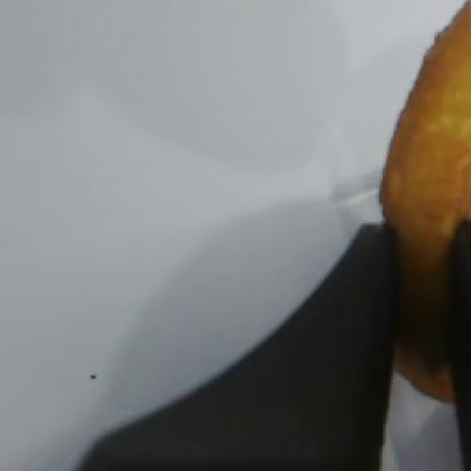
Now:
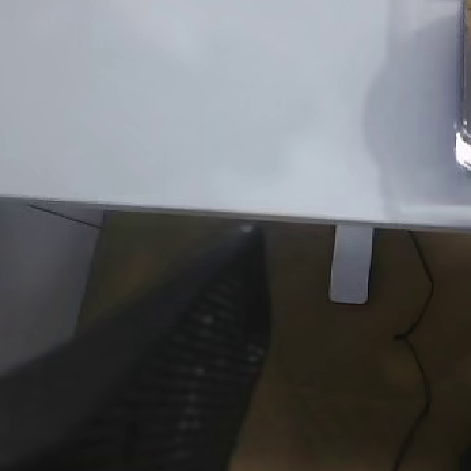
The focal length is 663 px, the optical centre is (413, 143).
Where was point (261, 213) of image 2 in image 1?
out of view
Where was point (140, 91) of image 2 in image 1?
out of view
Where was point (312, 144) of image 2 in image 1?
out of view
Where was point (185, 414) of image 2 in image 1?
on the gripper
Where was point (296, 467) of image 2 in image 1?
out of view
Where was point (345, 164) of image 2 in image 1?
out of view
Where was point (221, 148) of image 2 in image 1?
out of view
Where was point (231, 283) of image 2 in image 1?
on the gripper
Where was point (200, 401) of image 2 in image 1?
on the gripper
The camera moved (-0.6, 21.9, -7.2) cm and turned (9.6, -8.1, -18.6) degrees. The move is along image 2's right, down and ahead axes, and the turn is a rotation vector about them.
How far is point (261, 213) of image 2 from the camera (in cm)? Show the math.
Same point in image 1: out of view, so can't triangulate
Depth by eye ≈ 30.7 cm
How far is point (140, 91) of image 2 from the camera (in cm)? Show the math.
Same point in image 1: out of view, so can't triangulate
Depth by eye ≈ 33.0 cm
